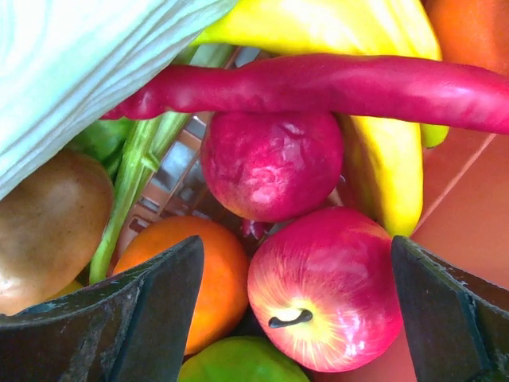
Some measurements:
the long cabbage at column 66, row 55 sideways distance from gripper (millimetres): 46 left
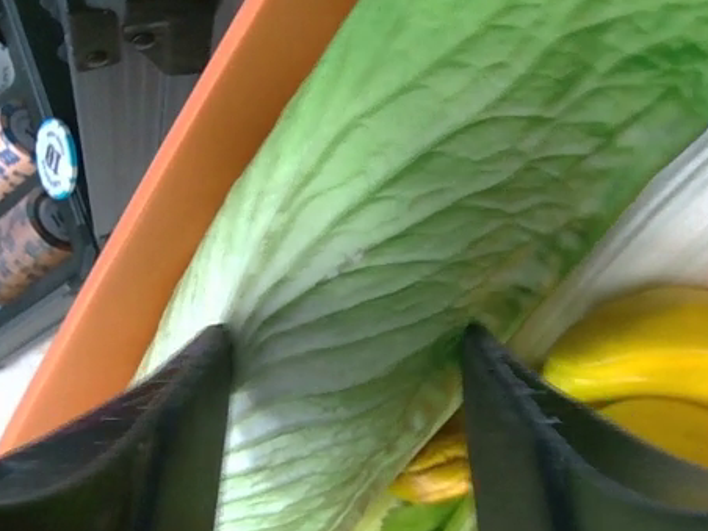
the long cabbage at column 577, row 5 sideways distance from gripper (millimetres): 40 right
